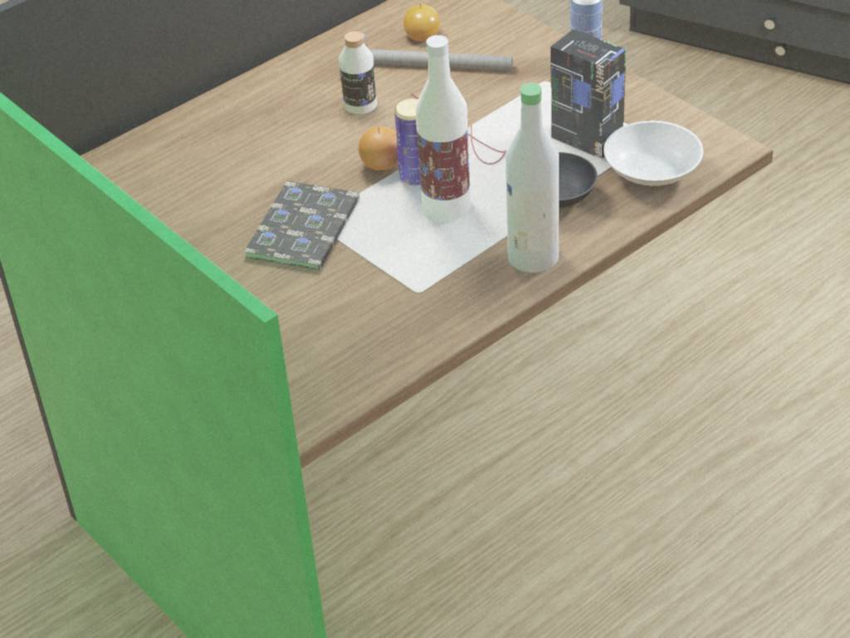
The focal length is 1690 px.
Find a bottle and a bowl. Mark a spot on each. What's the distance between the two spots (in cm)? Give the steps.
Bottle: at (357, 75), depth ≈ 276.6 cm
Bowl: at (653, 152), depth ≈ 268.8 cm
Gap across the image ≈ 49.4 cm
Depth gap = 276.6 - 268.8 = 7.8 cm
Total distance = √(gap across the image² + depth gap²) = √(49.4² + 7.8²) = 50.0 cm
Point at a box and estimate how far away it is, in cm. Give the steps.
Position in the image: (586, 91)
Edge pixels: (585, 152), (588, 35)
Apparent size = √((588 - 585)² + (152 - 35)²) = 117 px
Real size ≈ 18.9 cm
Depth = focal length × real size / apparent size = 1690 × 18.9 / 117 = 273.0 cm
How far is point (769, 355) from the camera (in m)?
3.464
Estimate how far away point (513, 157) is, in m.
2.380
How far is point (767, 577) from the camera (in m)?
3.045
